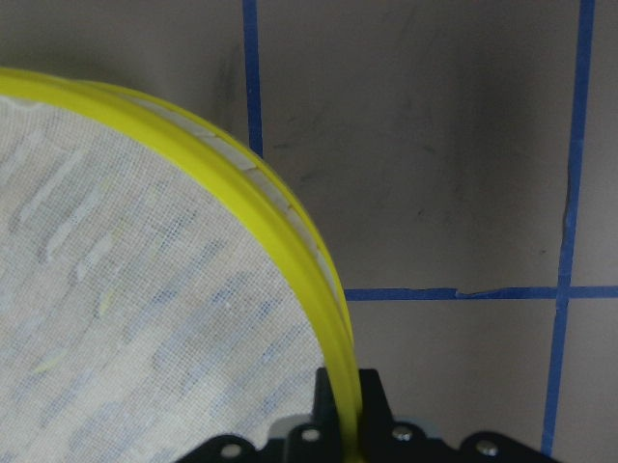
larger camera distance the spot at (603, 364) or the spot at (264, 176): the spot at (603, 364)
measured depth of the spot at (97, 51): 32.7 centimeters
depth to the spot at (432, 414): 37.9 centimeters
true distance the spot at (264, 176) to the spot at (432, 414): 32.5 centimeters
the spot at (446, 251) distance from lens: 34.7 centimeters
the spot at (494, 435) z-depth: 10.6 centimeters
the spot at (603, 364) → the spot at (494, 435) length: 32.6 centimeters
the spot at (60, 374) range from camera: 18.5 centimeters
